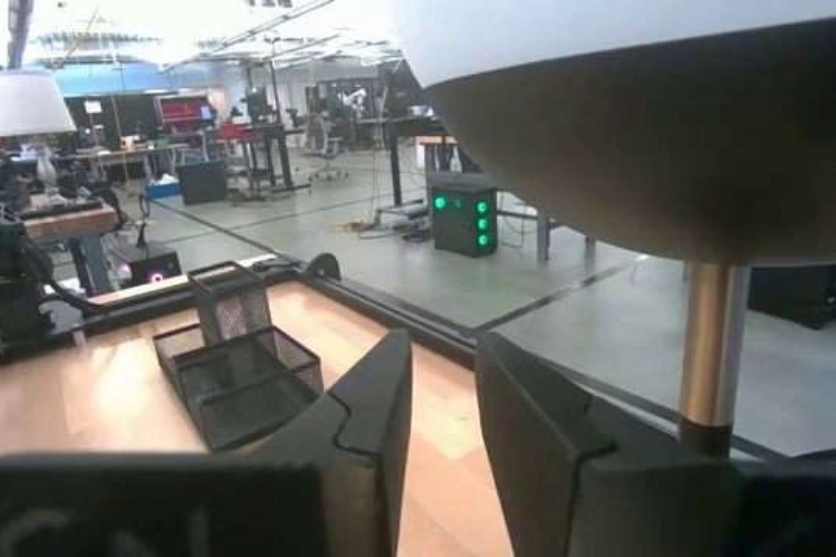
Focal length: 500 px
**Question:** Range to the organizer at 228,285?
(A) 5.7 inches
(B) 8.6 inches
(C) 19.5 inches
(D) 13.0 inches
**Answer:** (C)

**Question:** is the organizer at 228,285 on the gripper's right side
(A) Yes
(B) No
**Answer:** (B)

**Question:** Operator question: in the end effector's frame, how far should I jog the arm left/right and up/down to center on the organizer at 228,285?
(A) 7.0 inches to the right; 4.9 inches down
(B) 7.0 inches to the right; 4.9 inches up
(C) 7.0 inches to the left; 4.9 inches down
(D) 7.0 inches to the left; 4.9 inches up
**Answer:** (C)

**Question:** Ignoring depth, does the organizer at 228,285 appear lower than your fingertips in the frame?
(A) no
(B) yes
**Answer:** (A)

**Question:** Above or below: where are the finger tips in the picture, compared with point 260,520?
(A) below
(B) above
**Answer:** (B)

